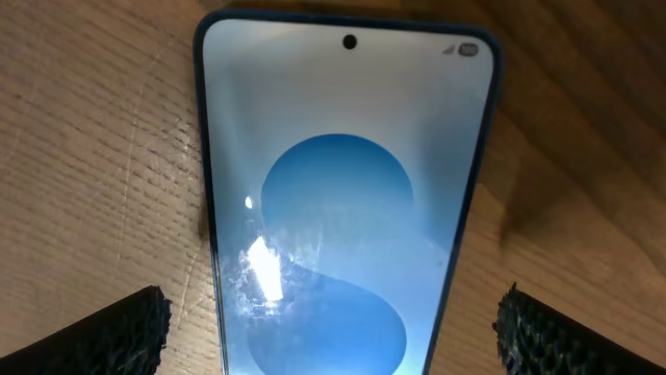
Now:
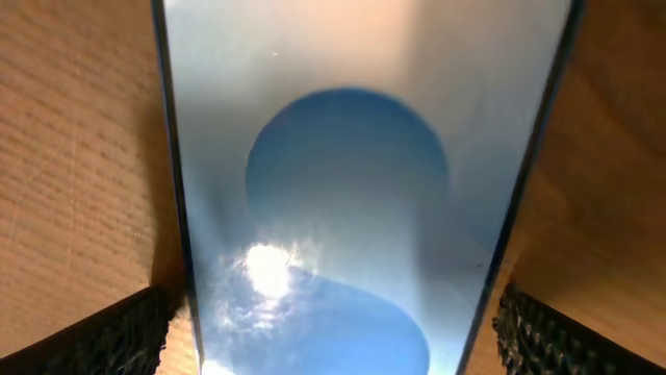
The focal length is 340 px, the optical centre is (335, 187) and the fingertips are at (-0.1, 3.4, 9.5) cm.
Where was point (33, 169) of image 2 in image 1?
[95, 192]
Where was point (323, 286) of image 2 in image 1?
[321, 280]
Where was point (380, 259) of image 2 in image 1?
[362, 259]
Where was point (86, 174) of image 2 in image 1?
[136, 196]
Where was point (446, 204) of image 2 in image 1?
[413, 218]
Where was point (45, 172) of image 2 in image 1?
[103, 194]
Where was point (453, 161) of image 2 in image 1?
[416, 184]
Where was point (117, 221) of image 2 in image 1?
[157, 232]
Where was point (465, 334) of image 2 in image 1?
[433, 318]
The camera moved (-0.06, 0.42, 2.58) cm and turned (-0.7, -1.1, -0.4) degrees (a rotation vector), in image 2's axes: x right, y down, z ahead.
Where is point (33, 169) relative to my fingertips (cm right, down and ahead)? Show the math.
Same point in image 1: (95, 192)
Lens distortion: small
Without the rotation = (95, 192) rotated by (0.7, 1.1, 0.4) degrees = (105, 186)
Parallax in x = 105 − 33 = 72 px
Pixels from centre = 105 − 335 = -230 px
Depth = (focal length × move right − pixels from centre × move ahead) / parallax = (340 × (-0.06) − (-230) × 2.58) / 72 = (-20.4 − (-593.4)) / 72 = 573 / 72 = 8.0 cm
Right of the camera = (x − centre x) × depth / focal length = (33 − 335) × 8.0 / 340 = -7.1 cm
Down from the camera = (y − centre y) × depth / focal length = (169 − 187) × 8.0 / 340 = -0.4 cm
Offset = (right, down, depth) − fingertips = (-7.1, -0.4, 8.0) − (-0.1, 3.4, 9.5) = (-7.0, -3.8, -1.5) cm
Is that point where the fingertips would close? no
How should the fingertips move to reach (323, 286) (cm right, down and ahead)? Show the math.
Same point in image 1: (321, 280)
Lens distortion: small
Without the rotation = (321, 280) rotated by (0.7, 1.1, 0.4) degrees = (327, 275)
Parallax in y = 275 − 286 = -11 px
Pixels from centre = 275 − 187 = 88 px
Depth = (focal length × move down − pixels from centre × move ahead) / parallax = (340 × 0.42 − 88 × 2.58) / (-11) = (142.8 − 227.04) / (-11) = -84.24 / (-11) = 7.7 cm
Right of the camera = (x − centre x) × depth / focal length = (323 − 335) × 7.7 / 340 = -0.3 cm
Down from the camera = (y − centre y) × depth / focal length = (286 − 187) × 7.7 / 340 = 2.2 cm
Offset = (right, down, depth) − fingertips = (-0.3, 2.2, 7.7) − (-0.1, 3.4, 9.5) = (-0.2, -1.2, -1.8) cm
Is that point where the fingertips would close? no
